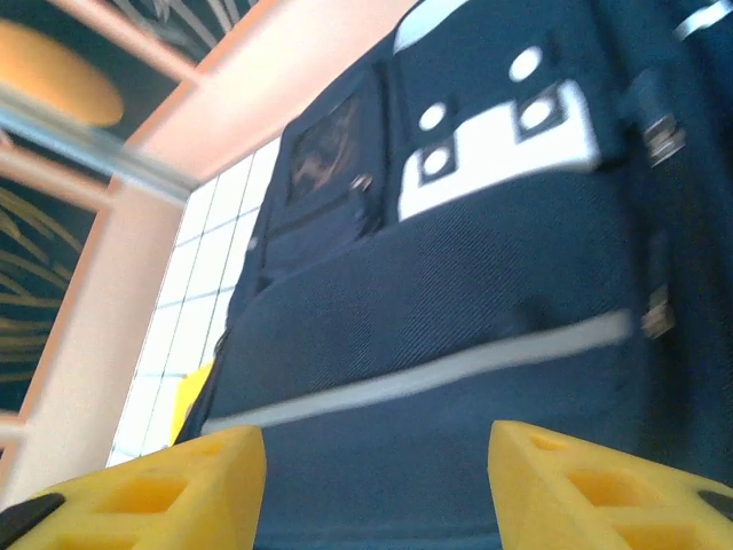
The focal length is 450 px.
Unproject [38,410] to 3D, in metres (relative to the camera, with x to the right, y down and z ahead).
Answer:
(-0.440, 0.176, 0.602)

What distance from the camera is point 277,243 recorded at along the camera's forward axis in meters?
0.361

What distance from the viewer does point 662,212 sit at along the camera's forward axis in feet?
0.535

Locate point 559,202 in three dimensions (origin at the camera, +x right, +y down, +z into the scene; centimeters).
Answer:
(8.2, -3.3, 19.2)

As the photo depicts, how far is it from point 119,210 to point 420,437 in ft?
2.303

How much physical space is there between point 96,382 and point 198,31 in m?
0.496

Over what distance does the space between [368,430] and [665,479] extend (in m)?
0.149

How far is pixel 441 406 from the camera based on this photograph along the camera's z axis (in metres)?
0.185

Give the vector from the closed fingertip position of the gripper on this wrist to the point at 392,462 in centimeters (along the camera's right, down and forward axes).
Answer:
(0.9, 4.1, 9.4)

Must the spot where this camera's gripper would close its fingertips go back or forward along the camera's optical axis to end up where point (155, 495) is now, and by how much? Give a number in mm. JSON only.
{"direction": "back", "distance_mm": 21}

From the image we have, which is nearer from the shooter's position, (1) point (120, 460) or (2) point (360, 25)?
(2) point (360, 25)

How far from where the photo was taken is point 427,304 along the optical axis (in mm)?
204

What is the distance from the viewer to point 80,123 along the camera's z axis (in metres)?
0.665

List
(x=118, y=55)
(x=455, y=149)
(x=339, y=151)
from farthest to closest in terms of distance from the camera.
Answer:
1. (x=118, y=55)
2. (x=339, y=151)
3. (x=455, y=149)

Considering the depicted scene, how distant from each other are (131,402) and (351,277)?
52.1 cm

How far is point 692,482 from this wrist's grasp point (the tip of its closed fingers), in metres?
0.053

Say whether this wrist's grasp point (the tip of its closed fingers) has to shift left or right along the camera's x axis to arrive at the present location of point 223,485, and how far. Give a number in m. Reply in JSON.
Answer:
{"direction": "left", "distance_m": 0.024}

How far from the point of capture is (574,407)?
156 millimetres

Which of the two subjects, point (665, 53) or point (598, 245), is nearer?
point (598, 245)

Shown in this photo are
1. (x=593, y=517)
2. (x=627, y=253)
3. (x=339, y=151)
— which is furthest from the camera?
(x=339, y=151)

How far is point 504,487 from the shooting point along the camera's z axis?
8.3 cm

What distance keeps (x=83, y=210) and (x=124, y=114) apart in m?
0.166

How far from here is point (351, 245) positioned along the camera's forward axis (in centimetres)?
27.1

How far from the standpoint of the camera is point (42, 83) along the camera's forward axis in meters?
0.591

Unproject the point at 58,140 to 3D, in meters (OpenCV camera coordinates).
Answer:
(-0.451, -0.204, 0.657)

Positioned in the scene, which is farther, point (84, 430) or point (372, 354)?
point (84, 430)

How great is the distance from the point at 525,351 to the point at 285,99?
476 mm
